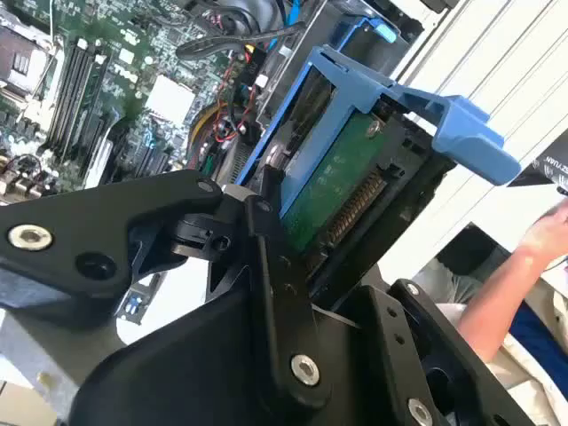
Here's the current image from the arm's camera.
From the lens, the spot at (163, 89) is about 39.7 cm away.
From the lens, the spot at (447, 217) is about 52.4 cm away.
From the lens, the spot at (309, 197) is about 12.4 cm away.
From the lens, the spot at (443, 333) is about 10.3 cm away.
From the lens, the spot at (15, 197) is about 45.6 cm away.
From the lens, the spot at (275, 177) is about 14.9 cm away.
